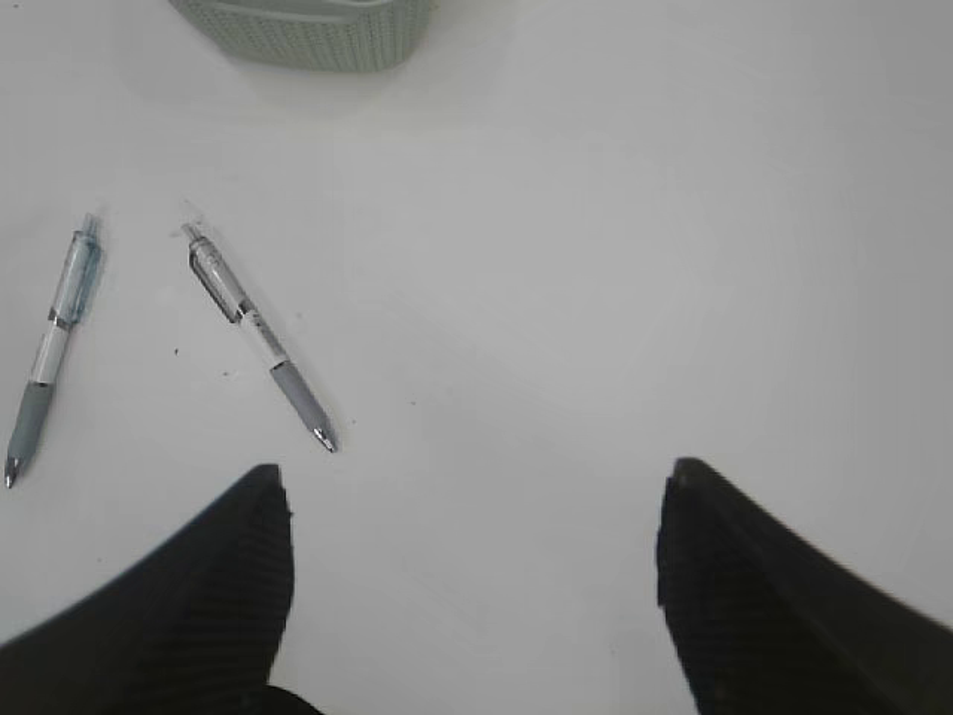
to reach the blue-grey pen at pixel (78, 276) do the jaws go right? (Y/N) N.
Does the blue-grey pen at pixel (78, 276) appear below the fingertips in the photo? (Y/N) N.
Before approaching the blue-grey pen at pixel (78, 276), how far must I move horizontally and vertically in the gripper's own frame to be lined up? Go 20.9 cm to the left and 6.7 cm down.
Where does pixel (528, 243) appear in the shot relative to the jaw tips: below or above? Pixel (528, 243) appears above the jaw tips in the shot.
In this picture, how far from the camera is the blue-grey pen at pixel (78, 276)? Around 40.1 cm.
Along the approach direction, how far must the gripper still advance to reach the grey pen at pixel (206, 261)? Looks like 28.4 cm.
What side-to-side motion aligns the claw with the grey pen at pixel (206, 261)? 14.0 cm to the left or so.
